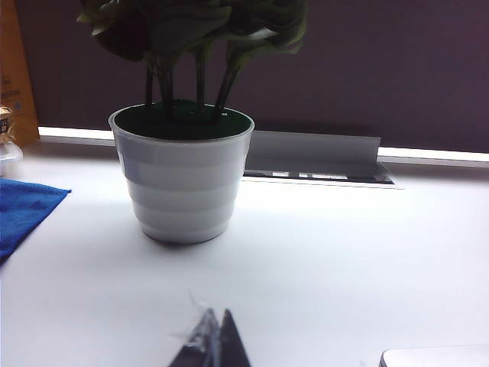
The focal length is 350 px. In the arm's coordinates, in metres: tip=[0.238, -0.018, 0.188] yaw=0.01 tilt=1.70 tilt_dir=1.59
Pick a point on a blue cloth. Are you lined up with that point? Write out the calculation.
Blue cloth: at (23, 210)
Where the gripper would land, going straight down: below the image
Offset right in the image ≈ -0.274 m
Offset up in the image ≈ 0.317 m
Image right, in the arm's axes = (cos(yaw), sin(yaw)) = (cos(0.01), sin(0.01)) = (1.000, 0.010)
Image up, in the arm's axes = (-sin(yaw), cos(yaw)) = (-0.010, 1.000)
Move = offset right × image right + offset up × image up = -0.274 × (1.000, 0.010) + 0.317 × (-0.010, 1.000) = (-0.277, 0.314) m
Target = tip + move = (0.238, -0.018) + (-0.277, 0.314) = (-0.039, 0.296) m
Length of the move = √((-0.277)² + 0.314²) = 0.419 m
Lined up (within 0.02 m)? 0.419 ≥ 0.02, so no
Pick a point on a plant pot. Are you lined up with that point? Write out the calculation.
Plant pot: at (182, 180)
Where the gripper would land, going straight down: below the image
Offset right in the image ≈ -0.060 m
Offset up in the image ≈ 0.252 m
Image right, in the arm's axes = (cos(yaw), sin(yaw)) = (cos(0.01), sin(0.01)) = (1.000, 0.010)
Image up, in the arm's axes = (-sin(yaw), cos(yaw)) = (-0.010, 1.000)
Move = offset right × image right + offset up × image up = -0.060 × (1.000, 0.010) + 0.252 × (-0.010, 1.000) = (-0.063, 0.251) m
Target = tip + move = (0.238, -0.018) + (-0.063, 0.251) = (0.175, 0.233) m
Length of the move = √((-0.063)² + 0.251²) = 0.259 m
Lined up (within 0.02 m)? 0.259 ≥ 0.02, so no
